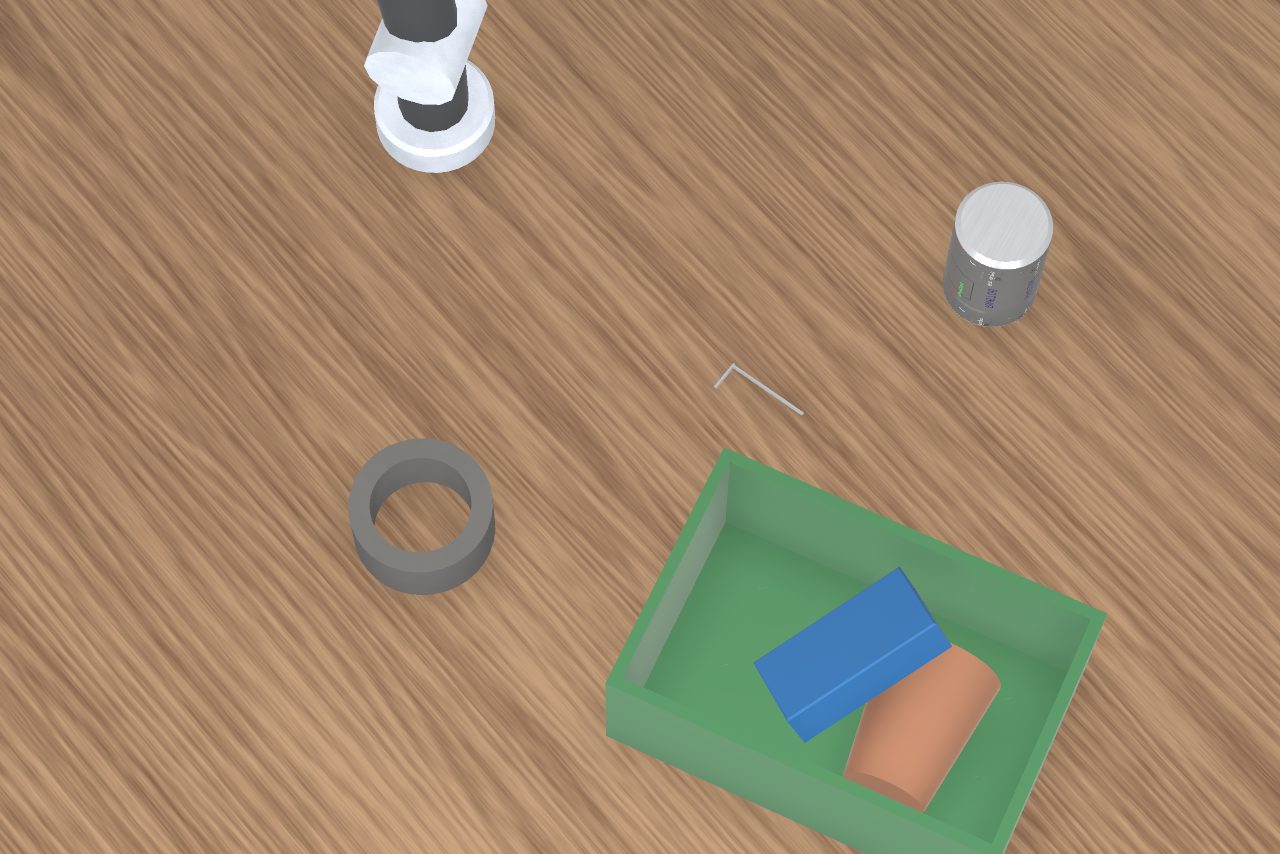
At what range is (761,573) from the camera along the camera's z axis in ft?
7.818

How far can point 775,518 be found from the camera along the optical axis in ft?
7.701

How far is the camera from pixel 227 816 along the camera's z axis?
7.577 feet

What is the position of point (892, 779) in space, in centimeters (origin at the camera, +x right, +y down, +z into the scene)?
(17.9, 25.0, 223.9)

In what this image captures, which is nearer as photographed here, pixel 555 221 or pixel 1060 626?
pixel 1060 626

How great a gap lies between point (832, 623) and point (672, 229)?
0.396m

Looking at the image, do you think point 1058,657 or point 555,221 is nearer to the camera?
point 1058,657

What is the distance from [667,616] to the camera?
231.4 cm

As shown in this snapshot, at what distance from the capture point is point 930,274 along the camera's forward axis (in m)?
2.486

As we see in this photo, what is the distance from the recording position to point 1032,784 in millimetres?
2197

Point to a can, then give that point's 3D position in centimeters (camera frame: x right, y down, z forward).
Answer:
(997, 253), at (26.8, -13.0, 237.1)

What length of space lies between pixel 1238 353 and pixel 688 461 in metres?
0.438

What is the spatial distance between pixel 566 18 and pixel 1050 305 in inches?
18.13

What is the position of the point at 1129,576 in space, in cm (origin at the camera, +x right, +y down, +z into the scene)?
(36.9, 11.3, 238.6)

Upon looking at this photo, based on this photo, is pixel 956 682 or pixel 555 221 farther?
pixel 555 221

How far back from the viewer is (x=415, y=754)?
232.9 cm

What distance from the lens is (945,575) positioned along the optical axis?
2.296 metres

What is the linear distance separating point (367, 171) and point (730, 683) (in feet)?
1.692
